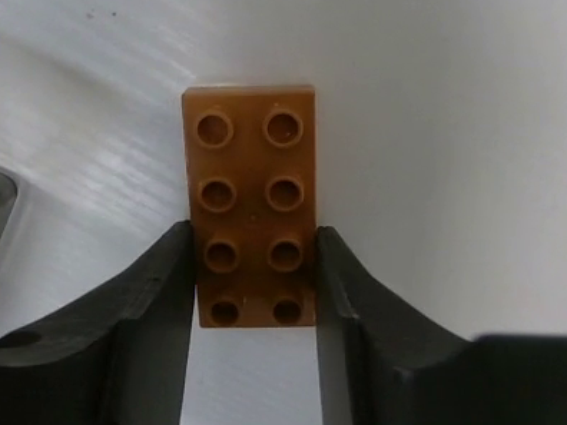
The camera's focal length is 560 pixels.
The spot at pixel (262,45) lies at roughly 13.2cm from the camera.
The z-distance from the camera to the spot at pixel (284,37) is 13.1cm.
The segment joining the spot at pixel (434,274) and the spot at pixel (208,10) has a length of 9.1cm.
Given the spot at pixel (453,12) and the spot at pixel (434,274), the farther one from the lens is the spot at pixel (434,274).
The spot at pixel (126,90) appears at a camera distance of 13.6cm.
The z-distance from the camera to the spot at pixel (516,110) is 13.8cm.
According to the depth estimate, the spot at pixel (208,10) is 12.9cm from the camera.
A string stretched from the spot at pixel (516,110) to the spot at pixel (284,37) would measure 6.0cm.
